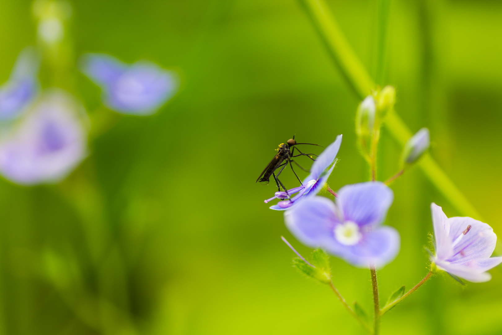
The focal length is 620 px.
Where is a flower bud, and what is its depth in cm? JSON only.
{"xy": [366, 117], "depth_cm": 6.1}
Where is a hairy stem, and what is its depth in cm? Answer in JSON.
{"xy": [405, 294], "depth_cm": 6.0}
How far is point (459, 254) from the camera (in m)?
0.06
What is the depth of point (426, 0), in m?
0.09
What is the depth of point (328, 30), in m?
0.08
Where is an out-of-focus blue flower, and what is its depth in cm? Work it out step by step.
Location: (348, 224)
Edge pixels: (284, 215), (398, 233)
Apparent span = √((398 - 284)² + (233 - 215)²) = 115 px
Actual span ≈ 1.0 cm
Depth = focal length · actual span / apparent span = 620 · 1.0 / 115 = 5.4 cm
